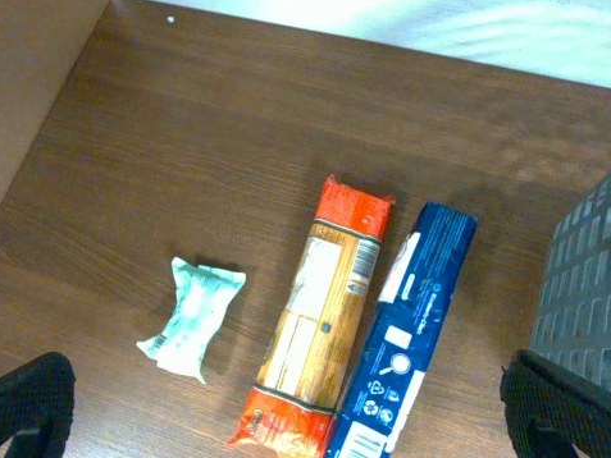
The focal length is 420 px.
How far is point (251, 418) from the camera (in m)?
0.401
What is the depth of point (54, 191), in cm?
54.0
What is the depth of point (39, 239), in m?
0.521
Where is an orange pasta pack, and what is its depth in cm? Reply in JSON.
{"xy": [293, 395], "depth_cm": 40.5}
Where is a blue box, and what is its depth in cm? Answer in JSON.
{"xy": [419, 287], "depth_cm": 38.9}
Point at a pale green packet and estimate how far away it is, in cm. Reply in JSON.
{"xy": [208, 285], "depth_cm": 44.9}
